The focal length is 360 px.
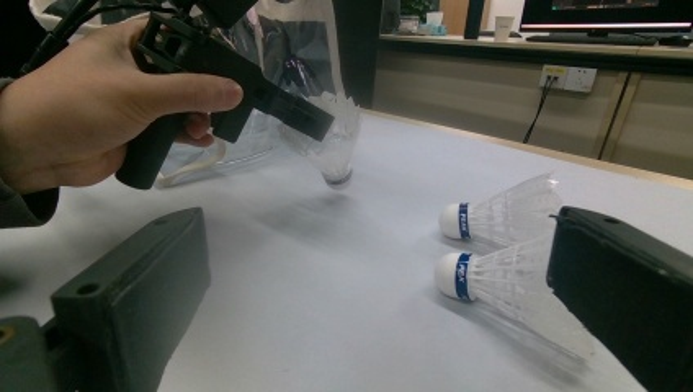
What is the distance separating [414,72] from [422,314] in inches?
62.54

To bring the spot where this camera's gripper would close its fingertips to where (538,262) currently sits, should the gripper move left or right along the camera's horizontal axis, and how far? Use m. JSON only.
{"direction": "right", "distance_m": 0.081}

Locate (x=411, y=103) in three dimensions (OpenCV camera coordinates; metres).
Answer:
(0.310, -0.438, 1.695)

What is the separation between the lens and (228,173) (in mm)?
366

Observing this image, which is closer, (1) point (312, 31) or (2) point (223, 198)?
(2) point (223, 198)

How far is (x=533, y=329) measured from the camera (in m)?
0.169

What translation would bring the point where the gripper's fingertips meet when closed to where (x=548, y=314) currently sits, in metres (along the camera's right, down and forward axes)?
(0.081, 0.046, 0.044)

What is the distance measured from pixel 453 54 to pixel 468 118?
0.896ft

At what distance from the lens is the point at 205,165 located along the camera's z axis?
353 millimetres

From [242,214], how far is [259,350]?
0.140 metres

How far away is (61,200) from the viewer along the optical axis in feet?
1.029

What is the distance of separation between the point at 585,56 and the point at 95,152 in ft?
4.740

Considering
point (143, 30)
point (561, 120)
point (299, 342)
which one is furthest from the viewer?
point (561, 120)

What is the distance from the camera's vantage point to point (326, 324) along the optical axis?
0.613 feet

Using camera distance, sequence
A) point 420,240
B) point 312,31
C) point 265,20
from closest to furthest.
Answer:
1. point 420,240
2. point 265,20
3. point 312,31

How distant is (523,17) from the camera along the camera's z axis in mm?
1449

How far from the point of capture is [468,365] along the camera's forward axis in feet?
0.539

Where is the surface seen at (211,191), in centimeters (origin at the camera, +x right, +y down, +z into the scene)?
(-12.4, -0.3, 32.7)

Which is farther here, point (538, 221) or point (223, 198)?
point (223, 198)

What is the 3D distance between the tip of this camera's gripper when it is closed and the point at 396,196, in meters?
0.213

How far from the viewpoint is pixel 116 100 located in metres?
0.185

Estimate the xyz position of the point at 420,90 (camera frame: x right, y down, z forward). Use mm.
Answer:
(345, -484, 1636)

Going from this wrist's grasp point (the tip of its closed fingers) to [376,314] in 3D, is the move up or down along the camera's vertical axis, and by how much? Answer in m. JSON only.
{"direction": "down", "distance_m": 0.058}

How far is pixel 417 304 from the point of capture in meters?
0.199

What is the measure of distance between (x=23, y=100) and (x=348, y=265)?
7.74 inches

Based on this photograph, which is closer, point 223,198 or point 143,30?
point 143,30

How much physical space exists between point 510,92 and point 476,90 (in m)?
0.138
